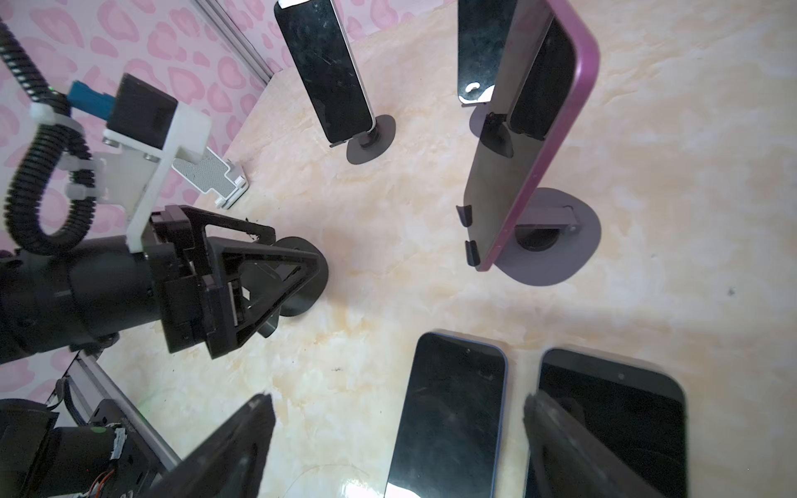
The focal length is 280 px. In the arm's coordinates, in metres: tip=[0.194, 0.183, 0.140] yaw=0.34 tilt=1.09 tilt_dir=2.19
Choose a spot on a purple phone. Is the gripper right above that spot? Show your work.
Purple phone: pixel (546, 76)
Spot straight below the gripper: (480, 419)
Error right in the picture ≈ 0.076 m
Error up in the picture ≈ 0.105 m
Picture right, in the arm's axes = (cos(yaw), sin(yaw)) = (cos(0.34), sin(0.34)) = (0.943, 0.333)
Picture up, in the arm's axes = (-sin(yaw), cos(yaw)) = (-0.333, 0.943)
Move = error right × picture right + error up × picture up = 0.076 × (0.943, 0.333) + 0.105 × (-0.333, 0.943) = (0.037, 0.124) m
Goal = tip + move = (0.194, 0.183) + (0.037, 0.124) = (0.231, 0.307) m
Distance to move = √(0.037² + 0.124²) = 0.129 m
Lined up (within 0.02 m)? 0.129 ≥ 0.02, so no
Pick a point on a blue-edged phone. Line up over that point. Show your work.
Blue-edged phone: pixel (449, 426)
Spot straight below the gripper: (480, 419)
Error right in the picture ≈ -0.022 m
Error up in the picture ≈ -0.004 m
Picture right, in the arm's axes = (cos(yaw), sin(yaw)) = (cos(0.34), sin(0.34)) = (0.943, 0.333)
Picture up, in the arm's axes = (-sin(yaw), cos(yaw)) = (-0.333, 0.943)
Move = error right × picture right + error up × picture up = -0.022 × (0.943, 0.333) + (-0.004) × (-0.333, 0.943) = (-0.019, -0.011) m
Goal = tip + move = (0.194, 0.183) + (-0.019, -0.011) = (0.175, 0.172) m
Distance to move = √((-0.019)² + (-0.011)²) = 0.022 m
Already lined up (within 0.02 m)? 0.022 ≥ 0.02, so no
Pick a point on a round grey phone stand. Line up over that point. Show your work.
Round grey phone stand: pixel (554, 242)
Spot straight below the gripper: (480, 419)
Error right in the picture ≈ 0.078 m
Error up in the picture ≈ 0.115 m
Picture right, in the arm's axes = (cos(yaw), sin(yaw)) = (cos(0.34), sin(0.34)) = (0.943, 0.333)
Picture up, in the arm's axes = (-sin(yaw), cos(yaw)) = (-0.333, 0.943)
Move = error right × picture right + error up × picture up = 0.078 × (0.943, 0.333) + 0.115 × (-0.333, 0.943) = (0.035, 0.134) m
Goal = tip + move = (0.194, 0.183) + (0.035, 0.134) = (0.229, 0.317) m
Distance to move = √(0.035² + 0.134²) = 0.138 m
Already lined up (within 0.02 m)? 0.138 ≥ 0.02, so no
